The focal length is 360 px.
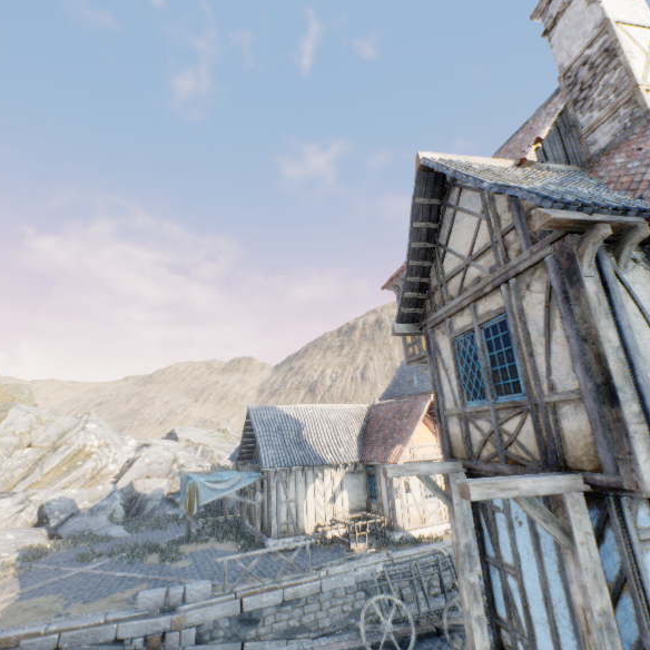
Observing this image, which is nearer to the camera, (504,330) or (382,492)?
(504,330)

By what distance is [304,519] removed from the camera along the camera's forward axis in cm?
1689

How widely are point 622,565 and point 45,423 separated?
36.7 m

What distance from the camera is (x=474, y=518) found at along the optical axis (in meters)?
6.80

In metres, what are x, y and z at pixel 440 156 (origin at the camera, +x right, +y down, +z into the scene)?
(2.34, -3.44, 7.32)

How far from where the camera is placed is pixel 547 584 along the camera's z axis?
524 cm

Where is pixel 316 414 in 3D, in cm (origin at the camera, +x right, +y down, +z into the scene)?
(-51, 513, 2048)

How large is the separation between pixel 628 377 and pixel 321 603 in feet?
40.9

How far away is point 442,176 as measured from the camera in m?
7.47

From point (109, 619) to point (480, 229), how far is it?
45.0 feet

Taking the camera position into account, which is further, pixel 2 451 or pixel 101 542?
pixel 2 451

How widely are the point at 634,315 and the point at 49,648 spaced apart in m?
14.8

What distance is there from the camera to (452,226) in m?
7.28

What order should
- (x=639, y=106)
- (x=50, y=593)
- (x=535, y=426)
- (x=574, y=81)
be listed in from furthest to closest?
(x=50, y=593), (x=574, y=81), (x=639, y=106), (x=535, y=426)

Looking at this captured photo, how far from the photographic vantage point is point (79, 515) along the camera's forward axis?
20943mm

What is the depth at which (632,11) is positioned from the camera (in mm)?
7704

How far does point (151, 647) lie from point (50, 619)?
3.24 metres

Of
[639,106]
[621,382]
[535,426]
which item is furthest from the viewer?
[639,106]

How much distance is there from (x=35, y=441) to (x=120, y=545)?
586 inches

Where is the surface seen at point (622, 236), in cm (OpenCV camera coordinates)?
(367, -110, 453)

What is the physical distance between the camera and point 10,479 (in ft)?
75.4

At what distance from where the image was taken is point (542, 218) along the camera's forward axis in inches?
167

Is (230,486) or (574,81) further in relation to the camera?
(230,486)
